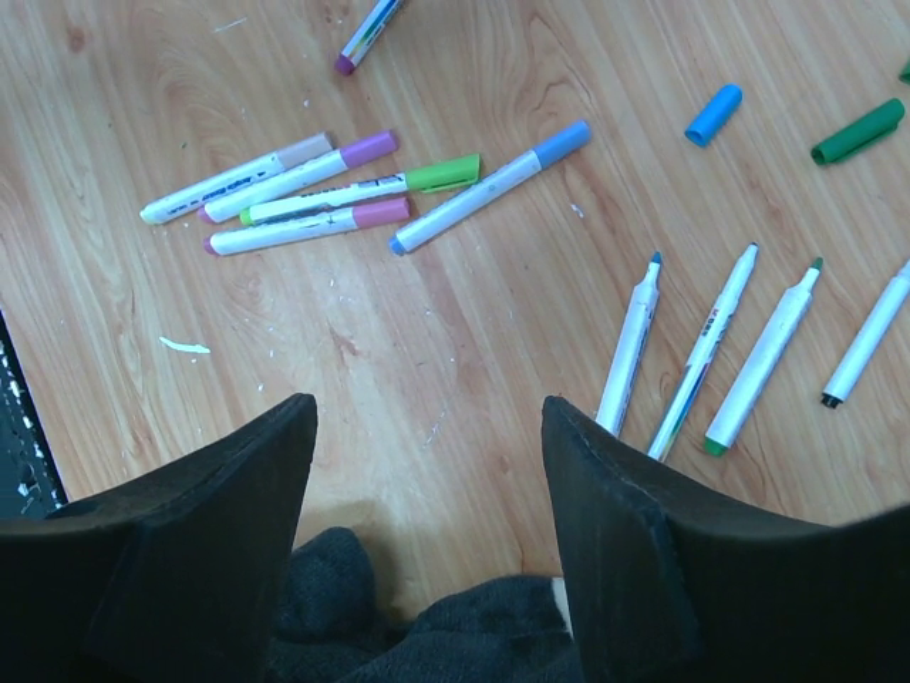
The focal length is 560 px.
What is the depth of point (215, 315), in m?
0.33
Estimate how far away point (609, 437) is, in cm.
11.1
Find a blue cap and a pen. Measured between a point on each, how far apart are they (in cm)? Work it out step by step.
Blue cap: at (570, 138), depth ≈ 29.1 cm
Pen: at (794, 302), depth ≈ 27.3 cm
Offset in the image plane ≈ 13.9 cm
Depth offset = 29.1 - 27.3 = 1.8 cm
Straight-line distance = sqrt(offset in the image plane^2 + depth offset^2) = sqrt(13.9^2 + 1.8^2) = 14.0 cm
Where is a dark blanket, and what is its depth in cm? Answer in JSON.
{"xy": [498, 632], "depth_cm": 25.7}
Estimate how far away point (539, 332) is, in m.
0.30
